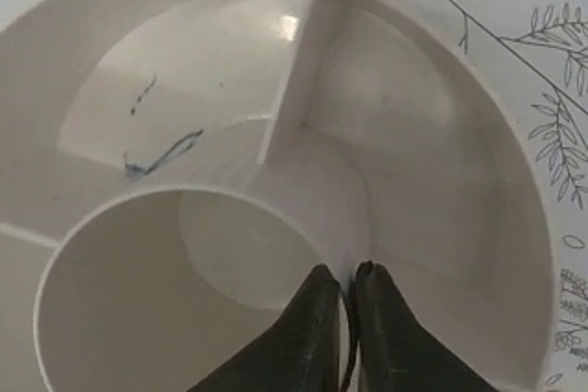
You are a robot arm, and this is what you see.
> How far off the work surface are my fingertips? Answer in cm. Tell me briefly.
The drop is 10.4 centimeters.
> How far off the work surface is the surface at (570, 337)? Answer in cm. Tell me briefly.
It's 0.0 centimeters up.
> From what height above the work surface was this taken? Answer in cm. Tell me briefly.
It's 24.5 centimeters up.
